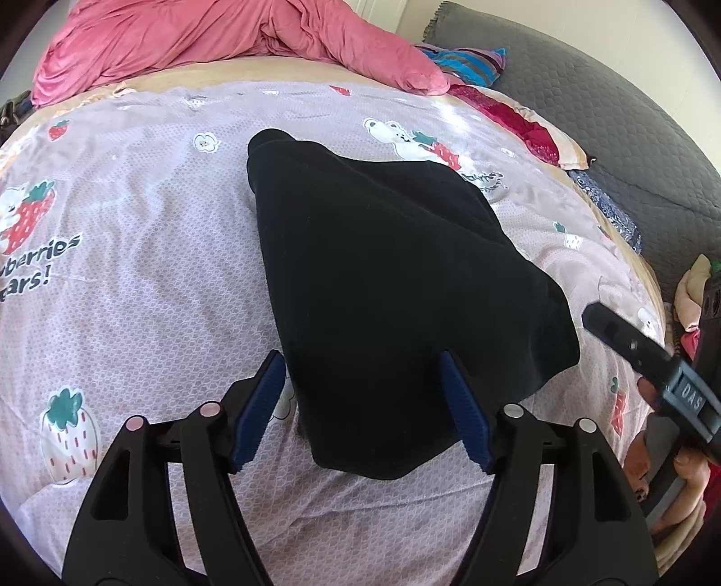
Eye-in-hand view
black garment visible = YES
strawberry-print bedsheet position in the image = <134, 270>
